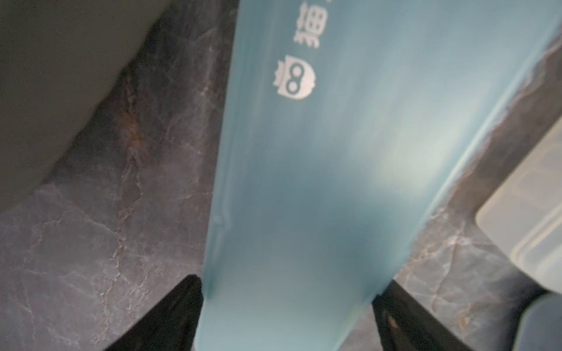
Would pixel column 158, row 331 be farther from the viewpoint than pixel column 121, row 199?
nope
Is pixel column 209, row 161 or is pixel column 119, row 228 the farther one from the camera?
pixel column 119, row 228
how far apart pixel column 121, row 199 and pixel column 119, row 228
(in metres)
0.020 meters
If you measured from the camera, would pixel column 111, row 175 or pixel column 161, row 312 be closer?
pixel column 161, row 312
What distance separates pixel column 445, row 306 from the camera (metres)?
0.102 meters
